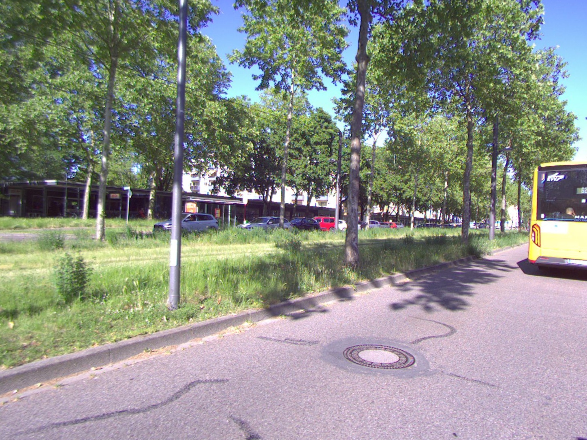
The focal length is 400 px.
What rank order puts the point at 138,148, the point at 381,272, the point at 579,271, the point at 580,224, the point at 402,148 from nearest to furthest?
the point at 381,272 < the point at 580,224 < the point at 579,271 < the point at 138,148 < the point at 402,148

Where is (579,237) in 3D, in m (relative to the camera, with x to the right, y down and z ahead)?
(7.76, 0.44, 10.60)

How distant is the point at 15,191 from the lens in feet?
151

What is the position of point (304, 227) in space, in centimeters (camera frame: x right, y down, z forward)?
(79, 55, 2899)

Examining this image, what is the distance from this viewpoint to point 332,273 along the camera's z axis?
878 centimetres

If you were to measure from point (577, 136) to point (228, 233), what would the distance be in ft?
122

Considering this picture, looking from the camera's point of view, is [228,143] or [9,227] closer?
[9,227]

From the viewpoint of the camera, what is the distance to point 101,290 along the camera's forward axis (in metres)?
6.37

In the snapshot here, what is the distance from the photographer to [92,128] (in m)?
30.8

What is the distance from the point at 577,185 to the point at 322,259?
7.04 metres

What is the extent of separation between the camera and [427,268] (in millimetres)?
11806

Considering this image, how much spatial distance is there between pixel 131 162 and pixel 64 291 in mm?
68003

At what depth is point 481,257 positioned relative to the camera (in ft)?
53.8

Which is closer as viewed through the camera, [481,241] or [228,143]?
[481,241]

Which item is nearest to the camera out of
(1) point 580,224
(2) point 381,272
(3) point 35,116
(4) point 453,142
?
(2) point 381,272

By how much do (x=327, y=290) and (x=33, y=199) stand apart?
205 ft

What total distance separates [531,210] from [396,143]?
1485 inches

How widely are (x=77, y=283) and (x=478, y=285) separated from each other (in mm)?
7985

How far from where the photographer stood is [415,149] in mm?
44873

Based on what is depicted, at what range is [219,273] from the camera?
8005 millimetres

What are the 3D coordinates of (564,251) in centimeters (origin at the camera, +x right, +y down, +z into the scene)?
(750, 83, 1082)

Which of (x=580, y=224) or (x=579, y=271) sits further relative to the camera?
(x=579, y=271)

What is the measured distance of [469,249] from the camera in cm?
1703
